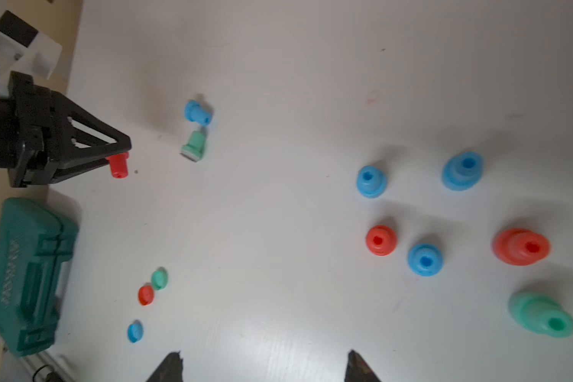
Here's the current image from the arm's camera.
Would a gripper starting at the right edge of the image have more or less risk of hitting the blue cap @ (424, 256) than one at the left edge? more
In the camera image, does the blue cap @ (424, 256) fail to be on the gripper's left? yes
